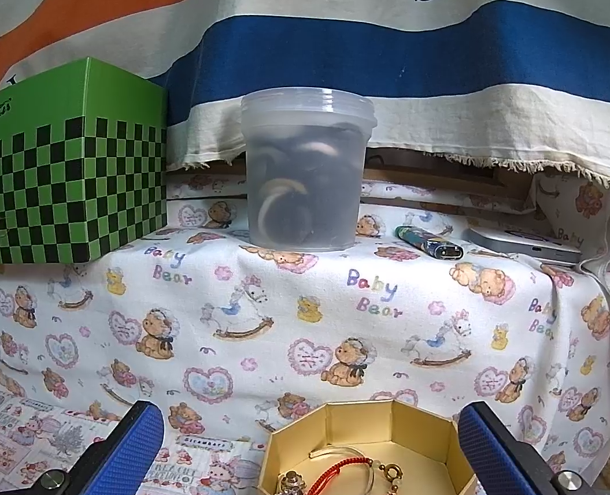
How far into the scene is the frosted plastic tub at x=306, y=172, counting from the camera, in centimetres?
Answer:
About 21.6 centimetres.
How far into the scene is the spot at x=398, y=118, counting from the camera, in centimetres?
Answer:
About 27.8 centimetres.
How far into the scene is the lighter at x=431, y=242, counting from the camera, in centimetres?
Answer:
About 23.3 centimetres.
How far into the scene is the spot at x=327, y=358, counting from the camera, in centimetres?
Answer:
About 22.0 centimetres.
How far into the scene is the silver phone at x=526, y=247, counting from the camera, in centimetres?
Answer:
About 23.6 centimetres.
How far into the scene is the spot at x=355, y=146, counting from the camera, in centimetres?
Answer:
About 22.1 centimetres.
